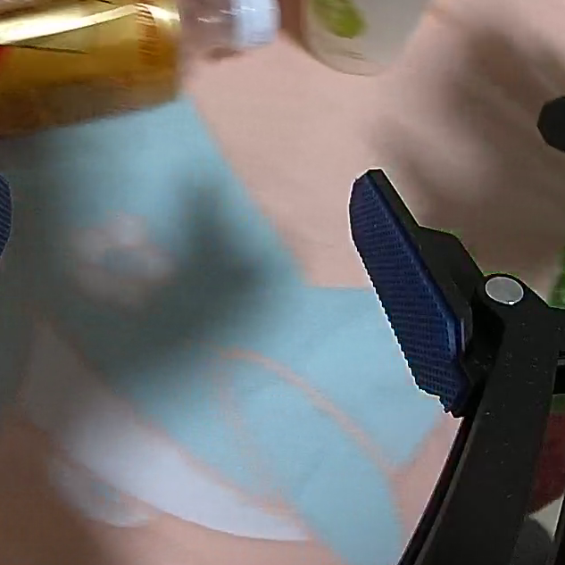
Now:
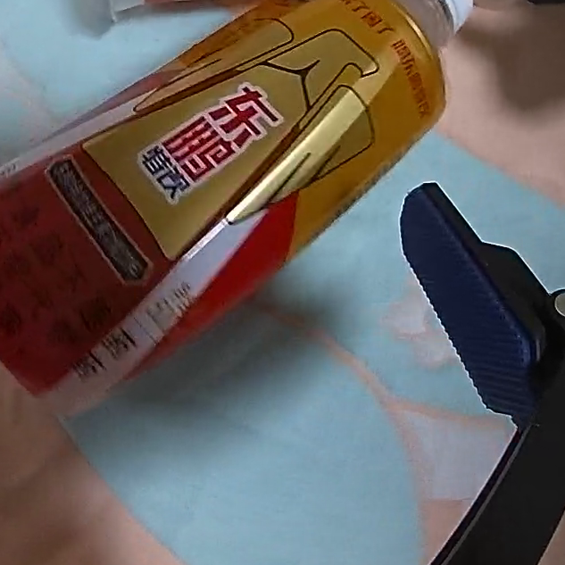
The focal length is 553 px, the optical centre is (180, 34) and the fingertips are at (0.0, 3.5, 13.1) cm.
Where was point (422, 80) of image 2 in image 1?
[157, 35]
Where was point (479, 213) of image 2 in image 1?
[202, 204]
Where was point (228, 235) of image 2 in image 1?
out of view
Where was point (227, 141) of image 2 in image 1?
out of view
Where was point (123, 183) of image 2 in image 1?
out of view
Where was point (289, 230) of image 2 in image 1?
out of view
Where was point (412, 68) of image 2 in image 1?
[147, 19]
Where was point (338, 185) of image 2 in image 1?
[50, 69]
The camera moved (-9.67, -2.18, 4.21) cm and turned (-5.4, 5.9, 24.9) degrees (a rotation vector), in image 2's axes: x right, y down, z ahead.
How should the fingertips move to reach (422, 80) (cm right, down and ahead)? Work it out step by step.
Same point in image 1: (157, 35)
Lens distortion: large, but it mostly cancels out here
With the camera's turn undone = (157, 35) rotated by (5.4, -5.9, -24.9) degrees = (92, 6)
Shift in x = 92 − 422 = -330 px
Pixels from centre = 92 − 180 = -88 px
Depth = (focal length × move right − pixels from centre × move ahead) / shift = (553 × (-9.67) − (-88) × 4.21) / (-330) = (-5347.51 − (-370.48)) / (-330) = -4977.03 / (-330) = 15.1 cm
Right of the camera ≈ 7.1 cm
Down from the camera ≈ 1.3 cm
Offset = (right, down, depth) − fingertips = (7.1, 1.3, 15.1) − (0.0, 3.5, 13.1) = (7.1, -2.2, 2.0) cm
Would the fingertips close on that exact spot? no
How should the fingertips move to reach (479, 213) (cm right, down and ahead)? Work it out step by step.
Same point in image 1: (202, 204)
Lens distortion: too large to triangulate
Depth by eye ≈ 16.9 cm
Right of the camera ≈ 10.7 cm
Down from the camera ≈ 6.4 cm
Offset = (right, down, depth) − fingertips = (10.7, 6.4, 16.9) − (0.0, 3.5, 13.1) = (10.7, 2.9, 3.8) cm
Would the fingertips close on that exact spot? no
